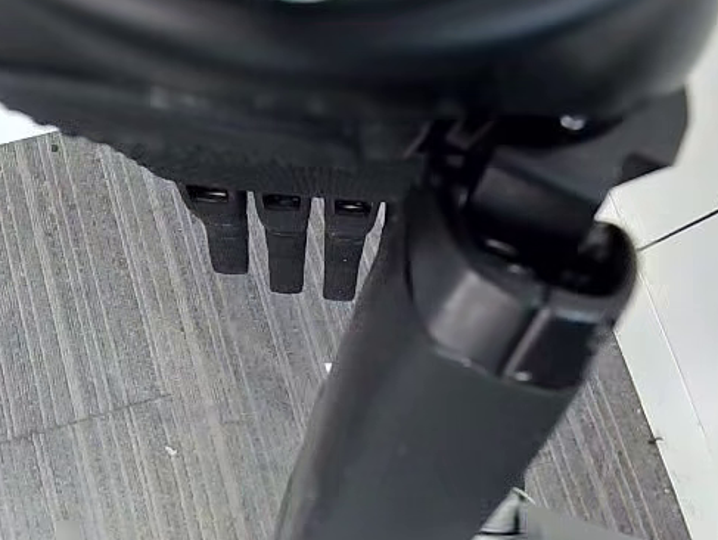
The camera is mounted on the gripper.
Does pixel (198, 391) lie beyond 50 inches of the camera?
No.
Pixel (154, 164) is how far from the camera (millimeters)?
Around 73 millimeters.
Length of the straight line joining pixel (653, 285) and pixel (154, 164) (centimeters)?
Around 67.2 centimeters.
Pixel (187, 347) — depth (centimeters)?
Around 64.5 centimeters.
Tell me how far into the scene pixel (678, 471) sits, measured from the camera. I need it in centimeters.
Around 58.8 centimeters.
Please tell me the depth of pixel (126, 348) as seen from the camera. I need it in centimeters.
Around 63.9 centimeters.
